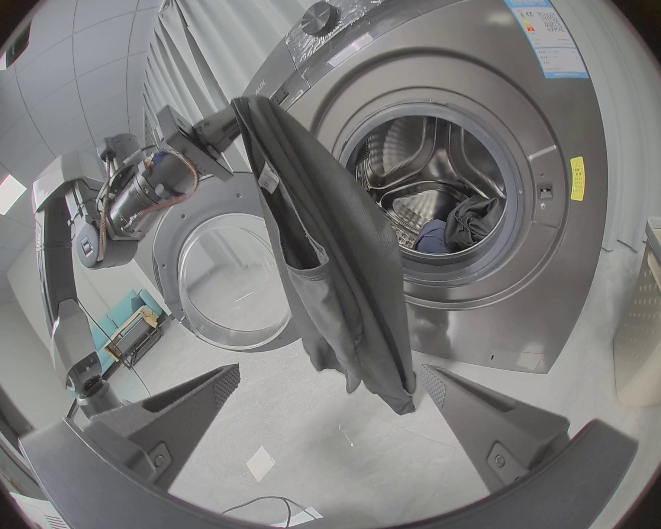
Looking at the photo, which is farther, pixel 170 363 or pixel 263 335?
pixel 170 363

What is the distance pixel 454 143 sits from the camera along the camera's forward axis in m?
0.392

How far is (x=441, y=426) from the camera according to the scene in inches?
13.34

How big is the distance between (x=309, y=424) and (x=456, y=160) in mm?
866

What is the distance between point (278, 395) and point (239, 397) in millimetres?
220

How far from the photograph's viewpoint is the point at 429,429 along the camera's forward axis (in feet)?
1.134

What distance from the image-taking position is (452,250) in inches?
15.24

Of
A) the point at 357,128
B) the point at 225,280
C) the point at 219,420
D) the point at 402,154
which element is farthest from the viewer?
the point at 219,420

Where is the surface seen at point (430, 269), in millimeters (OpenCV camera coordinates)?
(211, 10, 381)

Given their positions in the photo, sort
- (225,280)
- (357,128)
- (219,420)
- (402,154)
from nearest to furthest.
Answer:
(357,128) < (225,280) < (402,154) < (219,420)

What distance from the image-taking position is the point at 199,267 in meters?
0.377

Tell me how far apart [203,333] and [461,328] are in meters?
0.612

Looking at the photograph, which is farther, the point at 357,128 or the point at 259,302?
the point at 259,302

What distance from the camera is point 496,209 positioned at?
320 millimetres

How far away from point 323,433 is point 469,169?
32.86 inches

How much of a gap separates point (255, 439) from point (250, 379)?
1.005ft

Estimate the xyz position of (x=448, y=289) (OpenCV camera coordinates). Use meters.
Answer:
(0.236, 0.048, 0.347)

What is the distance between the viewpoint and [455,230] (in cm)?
39.3

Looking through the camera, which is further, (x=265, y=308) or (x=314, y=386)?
(x=314, y=386)

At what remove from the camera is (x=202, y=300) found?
0.405 meters

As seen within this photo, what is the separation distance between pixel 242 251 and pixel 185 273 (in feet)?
0.479

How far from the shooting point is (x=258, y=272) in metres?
0.418

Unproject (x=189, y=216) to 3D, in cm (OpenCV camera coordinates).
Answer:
(-29.1, -10.2, 33.7)
